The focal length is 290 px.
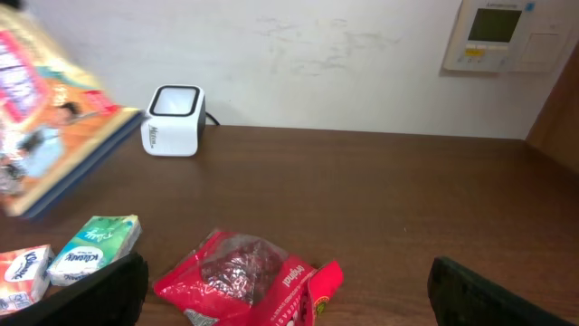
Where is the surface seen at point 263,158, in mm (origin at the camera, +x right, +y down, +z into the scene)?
(-40, -7, 510)

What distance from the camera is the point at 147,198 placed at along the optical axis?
392 millimetres

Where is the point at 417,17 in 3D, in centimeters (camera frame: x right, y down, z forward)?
(23.4, -25.8, 52.1)

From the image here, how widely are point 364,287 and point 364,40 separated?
1.432 ft

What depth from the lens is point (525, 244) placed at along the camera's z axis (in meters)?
0.358

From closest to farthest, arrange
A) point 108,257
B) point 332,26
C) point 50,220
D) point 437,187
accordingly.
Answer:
point 108,257, point 50,220, point 437,187, point 332,26

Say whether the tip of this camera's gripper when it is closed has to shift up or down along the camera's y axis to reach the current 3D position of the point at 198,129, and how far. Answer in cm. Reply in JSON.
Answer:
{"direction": "up", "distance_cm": 8.8}

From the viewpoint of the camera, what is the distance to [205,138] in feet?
1.856

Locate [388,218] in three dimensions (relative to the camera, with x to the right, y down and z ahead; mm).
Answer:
(134, 75, 386)

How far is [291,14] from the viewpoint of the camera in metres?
0.523

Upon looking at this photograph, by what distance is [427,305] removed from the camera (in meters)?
0.277

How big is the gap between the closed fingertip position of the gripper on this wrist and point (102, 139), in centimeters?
22.3

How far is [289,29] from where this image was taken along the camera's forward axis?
53.5 centimetres

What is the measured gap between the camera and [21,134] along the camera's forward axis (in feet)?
0.775

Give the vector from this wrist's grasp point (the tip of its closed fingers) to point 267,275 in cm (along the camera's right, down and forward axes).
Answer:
(-1.7, 6.6, 16.6)

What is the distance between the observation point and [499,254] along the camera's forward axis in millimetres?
340

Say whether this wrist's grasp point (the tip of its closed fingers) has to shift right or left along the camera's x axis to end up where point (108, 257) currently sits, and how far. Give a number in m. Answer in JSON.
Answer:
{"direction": "left", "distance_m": 0.167}

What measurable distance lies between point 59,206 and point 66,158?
0.176 meters

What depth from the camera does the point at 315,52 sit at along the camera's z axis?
55.6 centimetres

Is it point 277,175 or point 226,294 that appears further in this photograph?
point 277,175

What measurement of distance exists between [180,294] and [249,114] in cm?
43.2

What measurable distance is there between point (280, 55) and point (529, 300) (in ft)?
1.643

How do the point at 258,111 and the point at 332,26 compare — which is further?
the point at 258,111

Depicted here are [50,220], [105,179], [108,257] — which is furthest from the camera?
[105,179]

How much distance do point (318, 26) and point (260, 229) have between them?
383 millimetres

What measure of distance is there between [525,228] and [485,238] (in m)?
0.071
